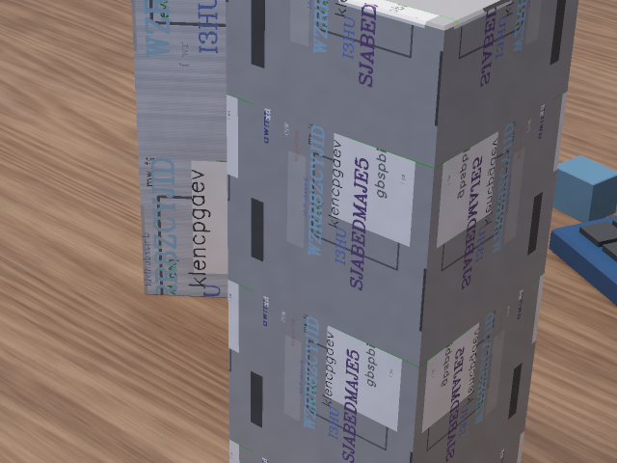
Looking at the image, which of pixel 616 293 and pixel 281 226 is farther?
pixel 616 293

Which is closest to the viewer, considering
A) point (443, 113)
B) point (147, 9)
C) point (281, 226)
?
point (443, 113)

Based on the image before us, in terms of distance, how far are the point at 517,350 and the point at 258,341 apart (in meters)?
0.09

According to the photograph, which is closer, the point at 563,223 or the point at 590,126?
the point at 563,223

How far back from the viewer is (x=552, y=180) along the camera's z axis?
414 millimetres

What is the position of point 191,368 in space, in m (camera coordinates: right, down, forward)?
(-0.049, 0.058, 0.552)

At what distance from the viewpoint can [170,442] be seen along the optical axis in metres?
0.51

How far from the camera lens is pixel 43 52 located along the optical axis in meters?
0.86

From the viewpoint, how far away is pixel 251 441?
44.7cm

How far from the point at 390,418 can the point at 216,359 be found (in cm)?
17.3

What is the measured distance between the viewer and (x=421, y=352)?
1.251 ft

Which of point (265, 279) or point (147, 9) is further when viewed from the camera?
point (147, 9)

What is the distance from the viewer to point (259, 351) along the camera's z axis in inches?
16.81

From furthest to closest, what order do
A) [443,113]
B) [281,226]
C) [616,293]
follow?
[616,293] → [281,226] → [443,113]

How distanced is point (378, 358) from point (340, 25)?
0.332ft

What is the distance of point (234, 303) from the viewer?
0.43 m

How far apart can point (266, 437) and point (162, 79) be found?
0.585 ft

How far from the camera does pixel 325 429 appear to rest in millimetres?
420

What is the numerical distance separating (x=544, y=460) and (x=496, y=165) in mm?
168

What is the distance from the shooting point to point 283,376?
42.4cm

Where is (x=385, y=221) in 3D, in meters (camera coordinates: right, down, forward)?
(0.022, -0.003, 0.370)

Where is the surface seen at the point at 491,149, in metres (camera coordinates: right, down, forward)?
(0.052, -0.023, 0.374)

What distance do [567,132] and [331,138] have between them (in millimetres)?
425
